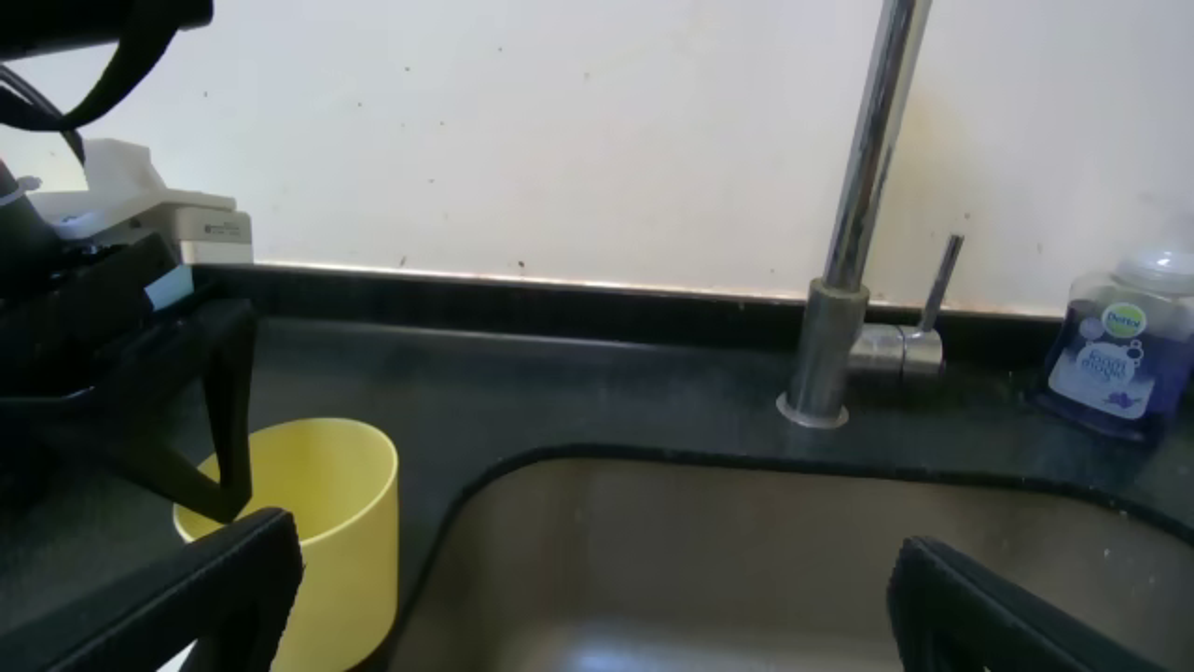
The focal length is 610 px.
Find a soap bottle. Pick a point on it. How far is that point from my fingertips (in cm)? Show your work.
Where the fingertips would meet: at (595, 529), depth: about 9.9 cm
Soap bottle: at (1112, 379), depth: about 42.8 cm
Ahead = object depth - fingertip depth = 42.8 - 9.9 = 32.9 cm
Right of the fingertips: about 36.6 cm
Down from the fingertips: about -0.4 cm
Distance = sqrt(ahead^2 + right^2 + down^2) = sqrt(32.9^2 + 36.6^2 + (-0.4)^2) = 49.2 cm
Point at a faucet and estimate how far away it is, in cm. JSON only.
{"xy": [847, 346], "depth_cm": 40.8}
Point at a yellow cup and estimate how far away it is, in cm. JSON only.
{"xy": [325, 460], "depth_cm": 26.2}
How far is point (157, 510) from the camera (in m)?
0.327
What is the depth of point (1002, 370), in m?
0.503
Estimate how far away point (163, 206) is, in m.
0.237
